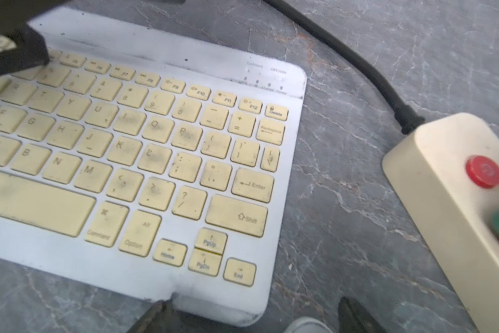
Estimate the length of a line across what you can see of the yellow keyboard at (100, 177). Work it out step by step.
Real size ≈ 15.6 cm
Endpoints: (75, 279), (138, 26)
Apparent size = √((138 − 75)² + (279 − 26)²) = 261 px
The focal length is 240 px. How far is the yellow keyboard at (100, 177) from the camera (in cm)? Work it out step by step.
Depth = focal length × real size / apparent size = 240 × 15.6 / 261 = 14.3 cm
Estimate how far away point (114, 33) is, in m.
0.168
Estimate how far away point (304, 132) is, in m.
0.147
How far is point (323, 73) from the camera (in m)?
0.170
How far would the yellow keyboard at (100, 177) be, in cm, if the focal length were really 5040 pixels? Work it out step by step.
Depth = focal length × real size / apparent size = 5040 × 15.6 / 261 = 301.2 cm
